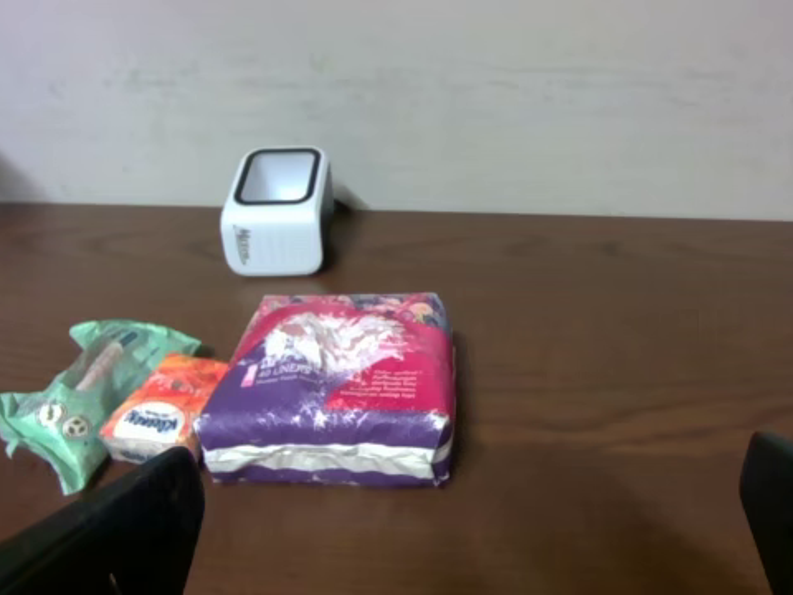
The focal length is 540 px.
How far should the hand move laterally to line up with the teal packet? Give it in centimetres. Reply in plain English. The lateral move that lines the hand up with the teal packet is 22.4 centimeters left.
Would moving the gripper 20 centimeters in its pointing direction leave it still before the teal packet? No.
